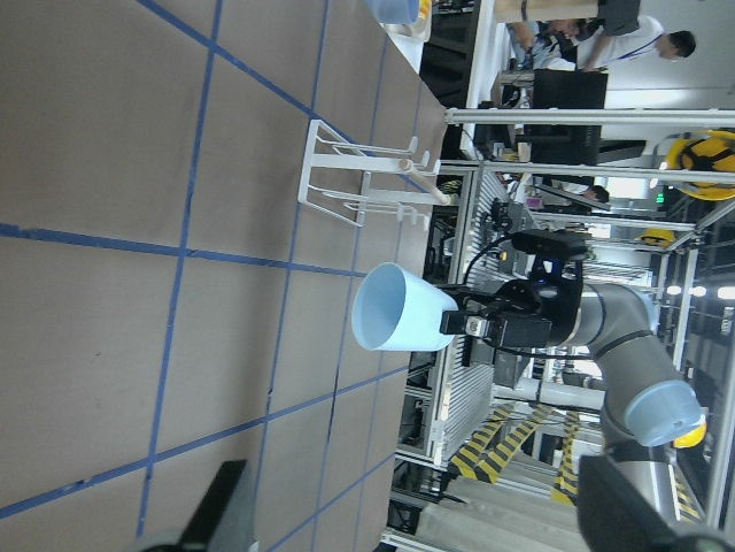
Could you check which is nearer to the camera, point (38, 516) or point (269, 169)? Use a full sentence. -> Of point (38, 516) and point (269, 169), the lower depth value goes to point (38, 516).
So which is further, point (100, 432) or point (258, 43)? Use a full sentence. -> Comparing point (100, 432) with point (258, 43), the object at greater depth is point (258, 43).
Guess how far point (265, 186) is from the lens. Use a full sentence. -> Point (265, 186) is at a depth of 810 mm.
